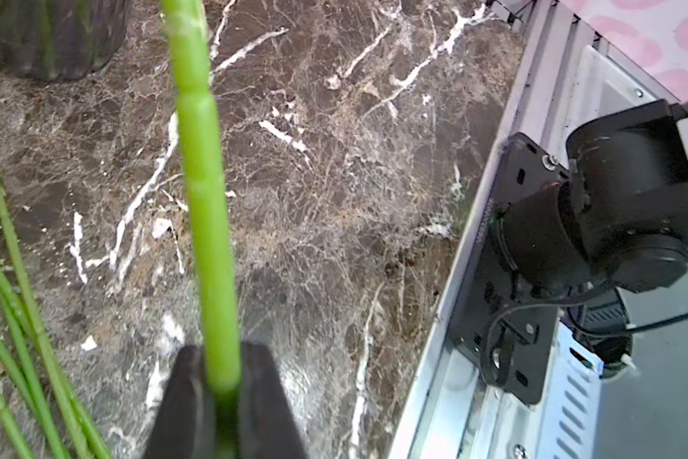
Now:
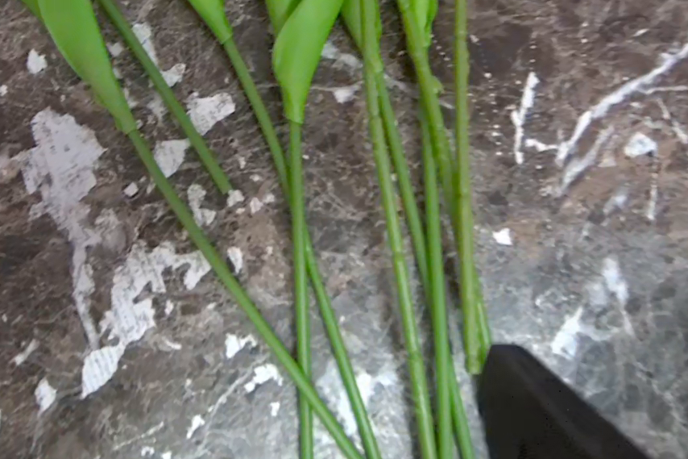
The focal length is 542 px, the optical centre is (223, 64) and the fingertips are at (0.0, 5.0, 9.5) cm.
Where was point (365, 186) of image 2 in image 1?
out of view
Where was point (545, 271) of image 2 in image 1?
[125, 351]
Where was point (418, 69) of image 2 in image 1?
out of view
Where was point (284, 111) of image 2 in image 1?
out of view
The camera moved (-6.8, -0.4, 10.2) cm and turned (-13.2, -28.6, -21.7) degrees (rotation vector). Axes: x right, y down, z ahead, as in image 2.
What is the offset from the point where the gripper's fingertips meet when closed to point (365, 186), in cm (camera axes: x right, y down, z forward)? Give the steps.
In image 1: out of view, so can't triangulate
Depth by eye ≈ 22.7 cm
Right of the camera ≈ 5.9 cm
Down from the camera ≈ 4.8 cm
From the fingertips = (right, down, depth) - fingertips = (5.9, 4.8, 22.7) - (0.0, 5.0, 9.5) = (5.9, -0.2, 13.2) cm
Between the fingers? no
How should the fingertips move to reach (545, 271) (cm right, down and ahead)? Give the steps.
In image 1: (125, 351)
Lens distortion: small
Without the rotation = (125, 351) rotated by (13.2, 28.6, 21.7) degrees = (323, 205)
Parallax in x = 323 - 545 = -222 px
Pixels from centre = 323 - 223 = 100 px
Depth = (focal length · move right - pixels from centre · move ahead) / parallax = (542 · (-6.8) - 100 · 10.2) / (-222) = (-3685.6 - 1020) / (-222) = -4705.6 / (-222) = 21.2 cm
Right of the camera ≈ 12.6 cm
Down from the camera ≈ 7.6 cm
From the fingertips = (right, down, depth) - fingertips = (12.6, 7.6, 21.2) - (0.0, 5.0, 9.5) = (12.6, 2.6, 11.7) cm
Between the fingers? no
